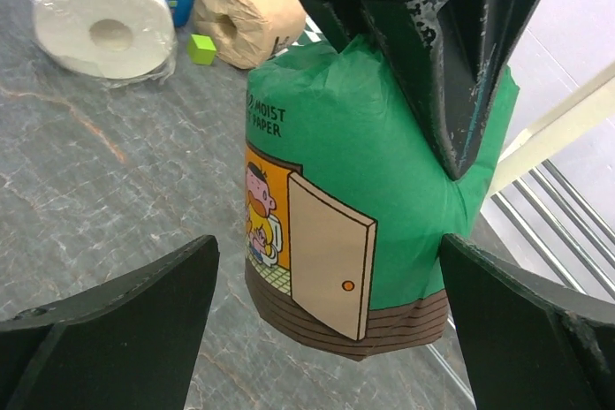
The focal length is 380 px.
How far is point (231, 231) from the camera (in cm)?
36.9
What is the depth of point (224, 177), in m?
0.40
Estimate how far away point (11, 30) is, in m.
0.36
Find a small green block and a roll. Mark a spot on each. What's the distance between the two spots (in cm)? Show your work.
Small green block: pixel (202, 51), depth: about 46.5 cm
Roll: pixel (249, 17), depth: about 45.4 cm
Gap across the image: about 7.0 cm
Depth gap = 46.5 - 45.4 = 1.1 cm
Total distance = sqrt(gap across the image^2 + depth gap^2) = sqrt(7.0^2 + 1.1^2) = 7.1 cm
